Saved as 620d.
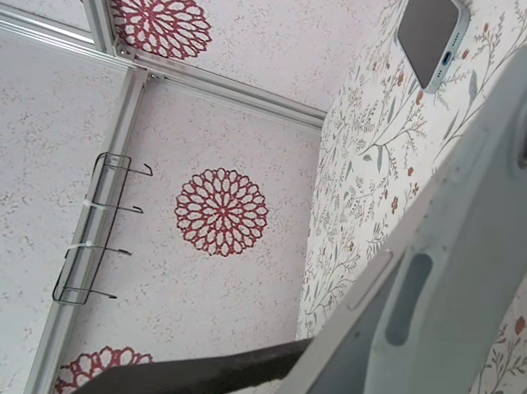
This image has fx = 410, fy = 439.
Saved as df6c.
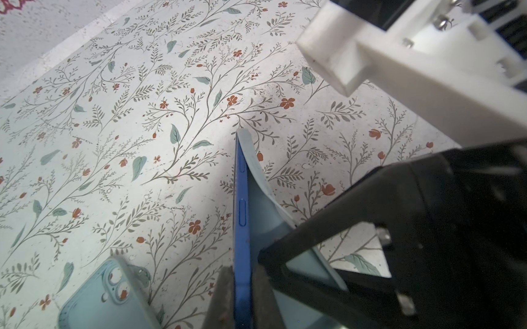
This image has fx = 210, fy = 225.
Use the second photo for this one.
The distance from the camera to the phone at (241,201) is 11.3 cm.
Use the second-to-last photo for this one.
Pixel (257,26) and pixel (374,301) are 74.5 cm apart.
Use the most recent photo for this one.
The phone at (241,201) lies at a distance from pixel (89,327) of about 21.0 cm.
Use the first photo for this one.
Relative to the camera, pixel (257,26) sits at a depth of 77.3 cm.
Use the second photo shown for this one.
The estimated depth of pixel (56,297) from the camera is 19.6 cm.
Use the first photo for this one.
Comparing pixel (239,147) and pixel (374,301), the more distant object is pixel (239,147).
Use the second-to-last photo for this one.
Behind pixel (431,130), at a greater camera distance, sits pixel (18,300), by 41.7 cm.
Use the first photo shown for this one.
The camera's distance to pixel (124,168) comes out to 84.5 cm.
